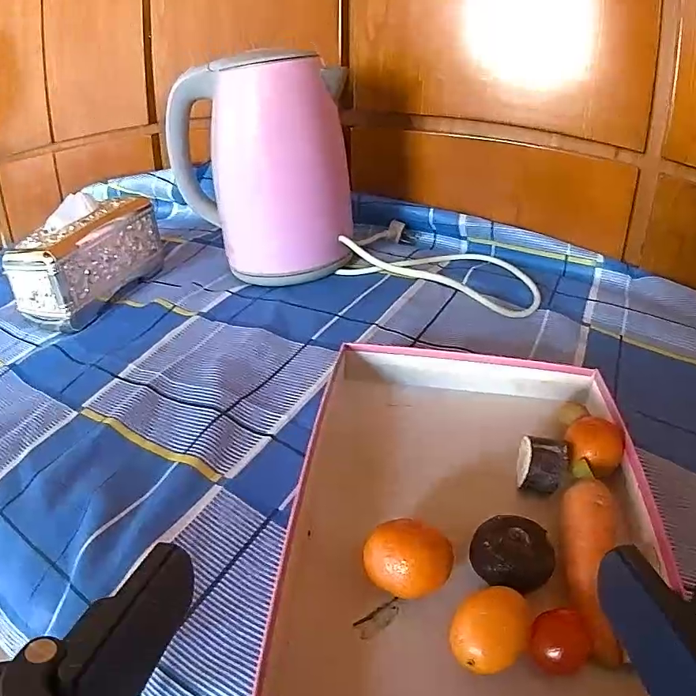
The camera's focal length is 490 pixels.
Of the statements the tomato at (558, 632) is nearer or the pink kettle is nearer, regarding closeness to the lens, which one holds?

The tomato is nearer

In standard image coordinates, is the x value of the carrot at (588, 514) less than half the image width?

No

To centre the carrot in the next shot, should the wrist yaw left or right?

Right

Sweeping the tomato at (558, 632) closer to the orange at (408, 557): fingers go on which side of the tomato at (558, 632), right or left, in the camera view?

Right

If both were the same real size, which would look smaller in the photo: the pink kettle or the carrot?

The pink kettle

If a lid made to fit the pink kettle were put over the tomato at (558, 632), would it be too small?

No

